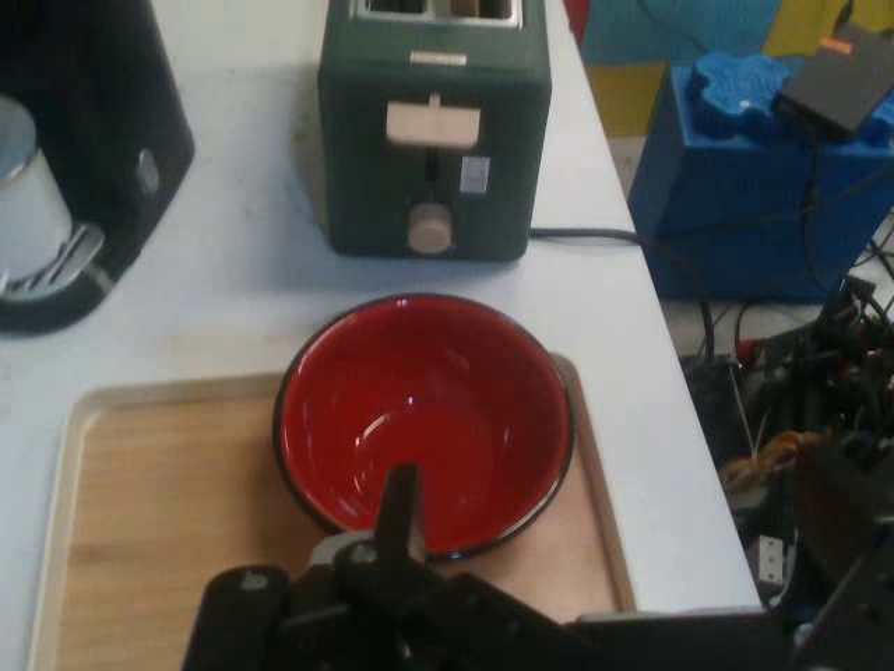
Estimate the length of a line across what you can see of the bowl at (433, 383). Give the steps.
True span ≈ 15.2 cm
Edge pixels: (284, 380), (568, 463)
Span in pixels = sqrt((568 - 284)^2 + (463 - 380)^2) = 296 px
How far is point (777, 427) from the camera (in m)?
0.835
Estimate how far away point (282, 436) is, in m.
0.423
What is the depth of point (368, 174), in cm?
50.6
